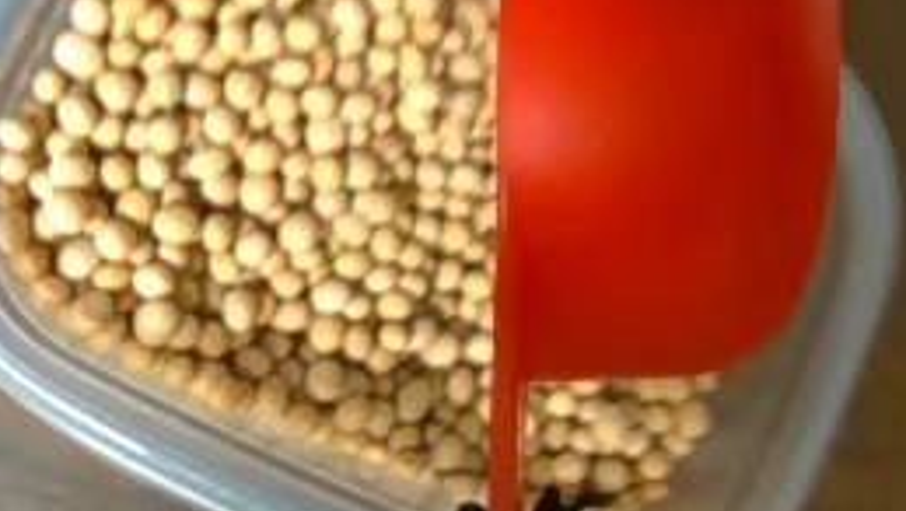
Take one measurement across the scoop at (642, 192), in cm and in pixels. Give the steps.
Real size ≈ 2.9 cm
Opposite edges: (498, 189), (827, 196)
Size in the image = √((827 − 498)² + (196 − 189)²) = 329 px
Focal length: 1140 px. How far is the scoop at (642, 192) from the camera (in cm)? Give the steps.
Depth = focal length × real size / size in the image = 1140 × 2.9 / 329 = 10.0 cm
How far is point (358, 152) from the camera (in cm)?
21.2
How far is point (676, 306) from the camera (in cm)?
9.9
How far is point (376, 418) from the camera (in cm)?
21.7
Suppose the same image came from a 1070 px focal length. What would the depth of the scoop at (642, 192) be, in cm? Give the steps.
Depth = focal length × real size / size in the image = 1070 × 2.9 / 329 = 9.4 cm
